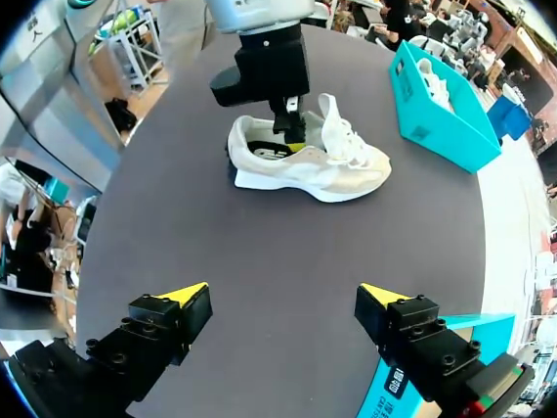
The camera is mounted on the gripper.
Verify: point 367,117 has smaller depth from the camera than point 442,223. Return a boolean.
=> false
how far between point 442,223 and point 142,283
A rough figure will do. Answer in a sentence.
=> The Euclidean distance from point 442,223 to point 142,283 measures 626 mm.
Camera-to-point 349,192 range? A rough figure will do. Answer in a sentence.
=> Point 349,192 sits 331 mm from the camera.
